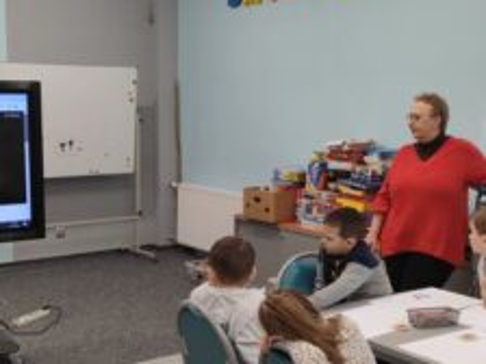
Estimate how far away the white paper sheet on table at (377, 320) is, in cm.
269.9
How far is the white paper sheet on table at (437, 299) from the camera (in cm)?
292.6
